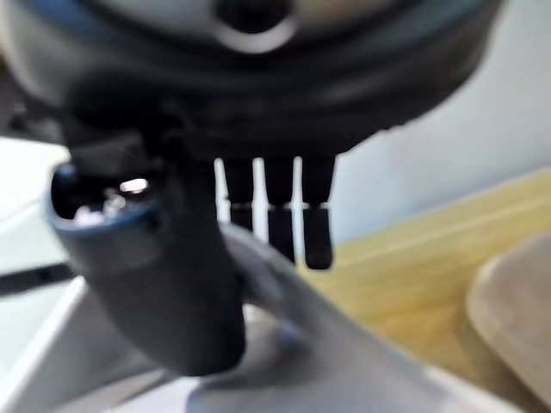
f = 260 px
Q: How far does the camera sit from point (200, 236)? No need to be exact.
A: 6cm
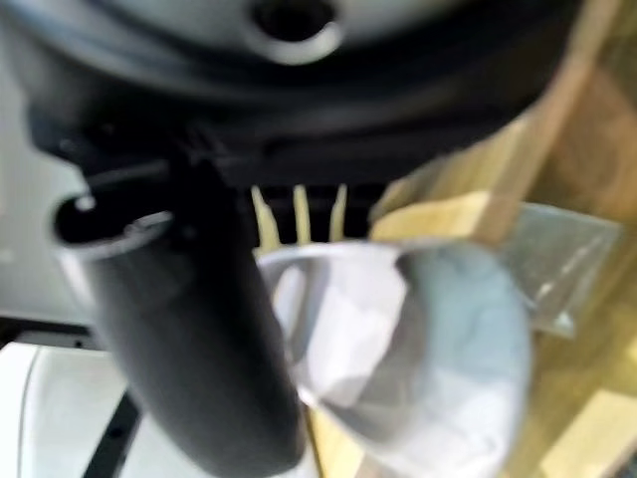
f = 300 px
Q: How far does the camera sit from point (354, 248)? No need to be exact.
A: 12cm
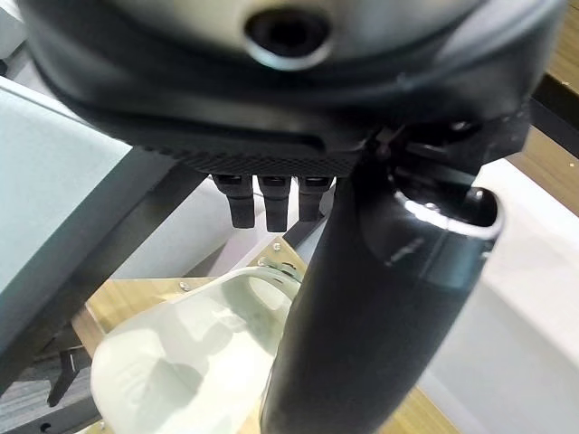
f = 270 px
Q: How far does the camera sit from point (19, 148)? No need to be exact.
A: 39cm
